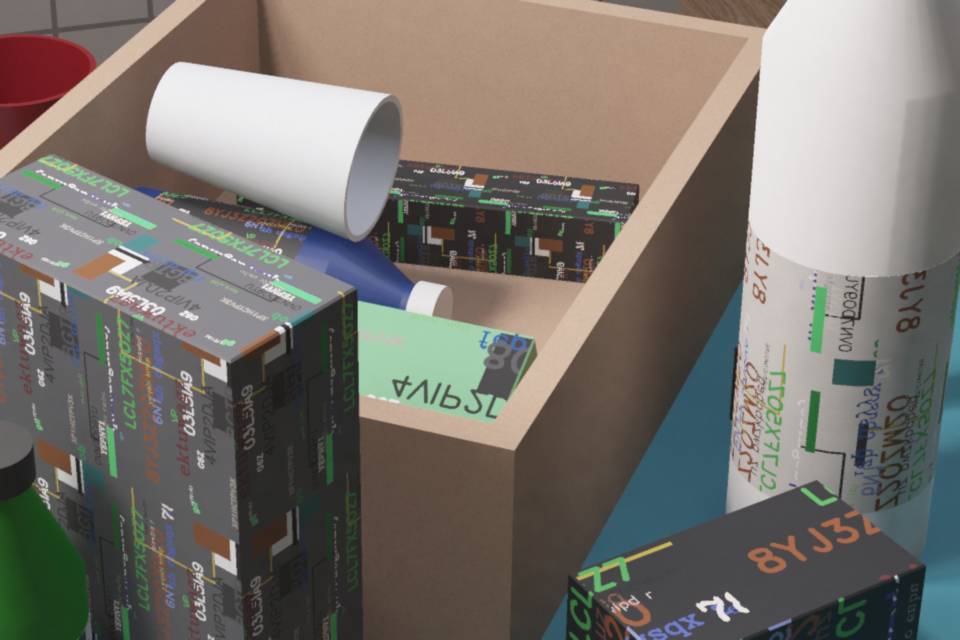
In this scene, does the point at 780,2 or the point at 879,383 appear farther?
the point at 780,2

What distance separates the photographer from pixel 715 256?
1.20m

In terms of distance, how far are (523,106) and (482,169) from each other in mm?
47

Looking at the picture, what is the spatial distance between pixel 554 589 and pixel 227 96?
0.29 m

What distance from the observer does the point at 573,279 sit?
4.132 ft

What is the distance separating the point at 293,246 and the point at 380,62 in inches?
7.72

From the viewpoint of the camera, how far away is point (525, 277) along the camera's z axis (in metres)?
1.26

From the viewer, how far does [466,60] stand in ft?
4.28

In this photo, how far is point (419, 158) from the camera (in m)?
1.34

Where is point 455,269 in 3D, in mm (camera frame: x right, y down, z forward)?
(-13, -26, 1270)

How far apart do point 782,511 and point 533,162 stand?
0.40 meters

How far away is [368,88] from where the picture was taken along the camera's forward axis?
4.376 feet

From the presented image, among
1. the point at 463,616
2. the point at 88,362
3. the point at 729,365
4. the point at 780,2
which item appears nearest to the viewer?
the point at 88,362

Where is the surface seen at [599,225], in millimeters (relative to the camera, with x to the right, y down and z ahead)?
(60, -47, 1240)

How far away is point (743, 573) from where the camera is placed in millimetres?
932

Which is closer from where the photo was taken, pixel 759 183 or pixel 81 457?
pixel 81 457

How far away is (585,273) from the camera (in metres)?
1.26

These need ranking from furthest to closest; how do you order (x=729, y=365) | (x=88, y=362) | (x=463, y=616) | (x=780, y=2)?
(x=780, y=2)
(x=729, y=365)
(x=463, y=616)
(x=88, y=362)

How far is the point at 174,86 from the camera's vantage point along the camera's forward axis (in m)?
1.15

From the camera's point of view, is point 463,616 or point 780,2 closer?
point 463,616

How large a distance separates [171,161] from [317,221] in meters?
0.08

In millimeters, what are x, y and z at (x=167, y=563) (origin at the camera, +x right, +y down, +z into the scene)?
(-107, 83, 841)

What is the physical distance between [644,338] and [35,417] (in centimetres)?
32.6
